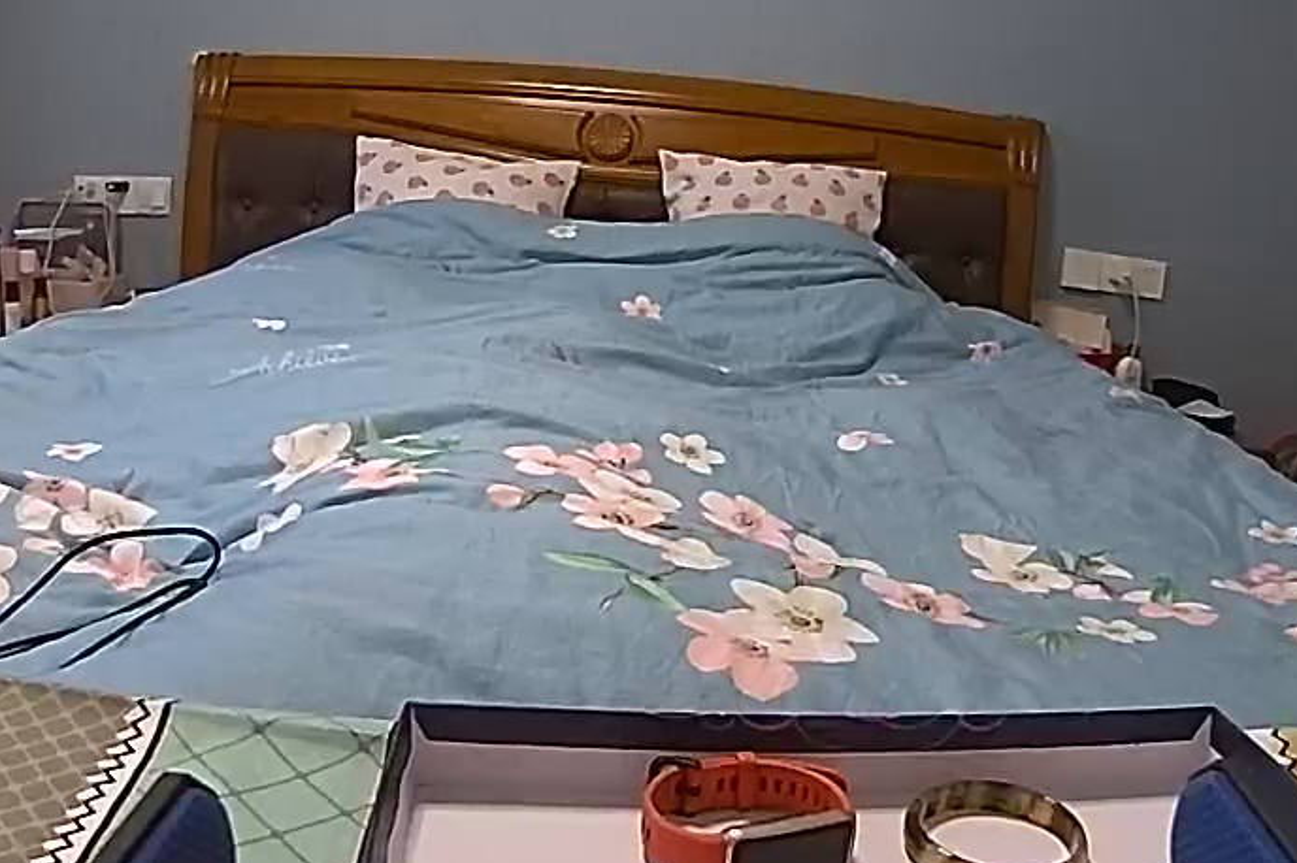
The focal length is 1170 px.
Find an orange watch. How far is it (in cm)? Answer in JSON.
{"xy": [788, 833], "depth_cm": 32.2}
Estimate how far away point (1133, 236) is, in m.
2.475
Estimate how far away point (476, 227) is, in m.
2.040
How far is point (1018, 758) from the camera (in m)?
0.396
